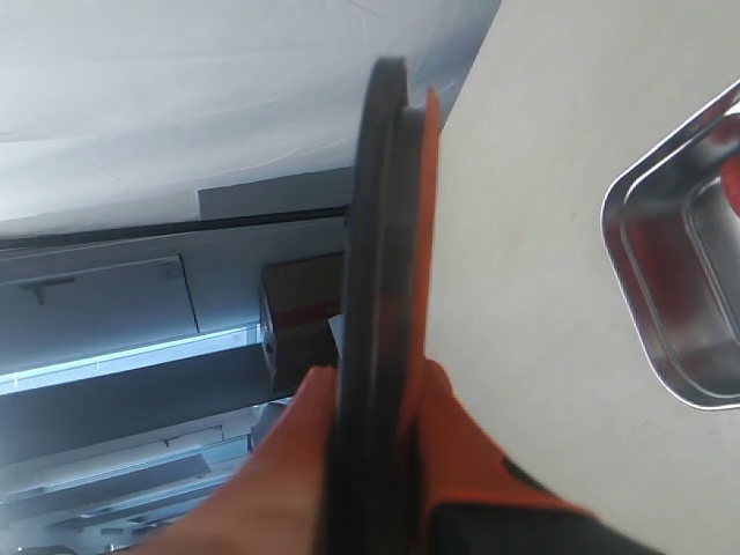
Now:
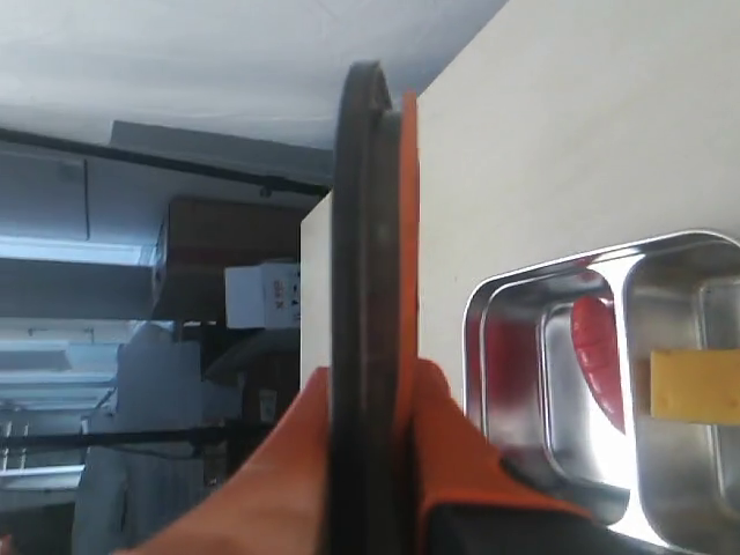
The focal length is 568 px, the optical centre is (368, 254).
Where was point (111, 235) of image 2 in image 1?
[217, 322]
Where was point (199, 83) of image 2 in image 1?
[265, 127]
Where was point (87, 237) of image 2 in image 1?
[196, 329]
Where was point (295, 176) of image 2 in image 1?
hidden
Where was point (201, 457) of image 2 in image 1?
hidden
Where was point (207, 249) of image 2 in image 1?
[306, 307]
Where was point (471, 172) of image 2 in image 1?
[554, 106]
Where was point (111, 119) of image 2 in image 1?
[195, 191]
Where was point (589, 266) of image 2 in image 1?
[727, 111]
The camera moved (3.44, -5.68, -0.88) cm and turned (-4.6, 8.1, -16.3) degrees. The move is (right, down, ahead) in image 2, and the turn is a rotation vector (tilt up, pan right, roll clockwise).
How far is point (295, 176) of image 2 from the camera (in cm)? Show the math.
In image 1: hidden, so can't triangulate
Estimated depth: about 100.4 cm
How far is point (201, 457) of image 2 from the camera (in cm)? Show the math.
In image 1: hidden, so can't triangulate
Estimated depth: about 173.1 cm
